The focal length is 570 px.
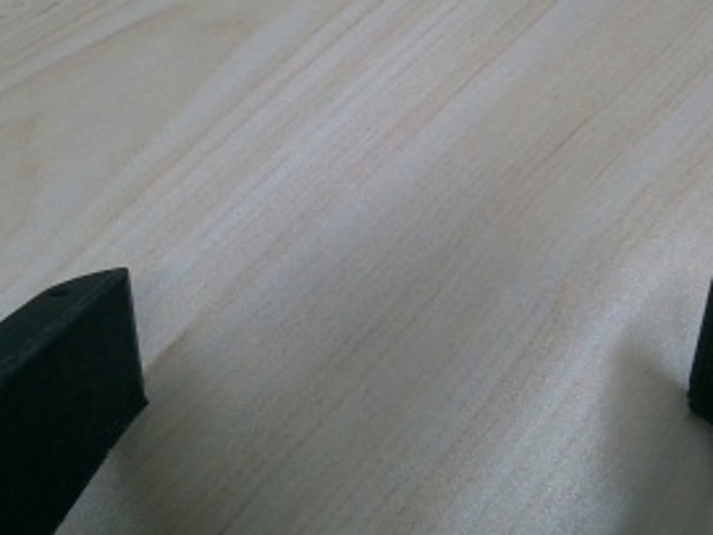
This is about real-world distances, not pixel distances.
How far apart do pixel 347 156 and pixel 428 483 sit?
0.219 feet

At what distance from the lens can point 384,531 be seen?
3.58 inches

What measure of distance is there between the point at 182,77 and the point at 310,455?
0.09 metres

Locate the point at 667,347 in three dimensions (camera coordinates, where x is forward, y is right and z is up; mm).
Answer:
(103, 57, -15)

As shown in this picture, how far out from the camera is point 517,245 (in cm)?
11.2

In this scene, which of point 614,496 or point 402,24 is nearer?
point 614,496

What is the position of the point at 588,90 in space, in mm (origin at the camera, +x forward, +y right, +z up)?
(128, 53, 41)

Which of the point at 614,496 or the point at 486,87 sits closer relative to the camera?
the point at 614,496

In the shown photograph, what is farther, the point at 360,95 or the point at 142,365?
the point at 360,95

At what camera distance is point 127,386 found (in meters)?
0.08

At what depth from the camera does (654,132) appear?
0.12 meters

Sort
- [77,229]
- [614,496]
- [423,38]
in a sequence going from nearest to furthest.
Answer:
[614,496] < [77,229] < [423,38]

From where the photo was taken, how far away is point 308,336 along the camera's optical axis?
10.4 cm

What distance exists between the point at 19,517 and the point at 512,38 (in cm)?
13.3

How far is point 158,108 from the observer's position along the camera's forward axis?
0.417ft

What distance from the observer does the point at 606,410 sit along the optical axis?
0.10 metres

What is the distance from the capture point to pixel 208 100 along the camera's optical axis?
128mm

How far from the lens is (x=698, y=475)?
0.307ft

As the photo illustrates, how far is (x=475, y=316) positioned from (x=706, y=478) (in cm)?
4.6

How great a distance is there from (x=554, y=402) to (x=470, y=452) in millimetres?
17

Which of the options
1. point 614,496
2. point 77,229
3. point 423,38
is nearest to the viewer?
point 614,496

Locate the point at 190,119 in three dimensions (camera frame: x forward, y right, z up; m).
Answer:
(0.126, -0.037, 0.033)
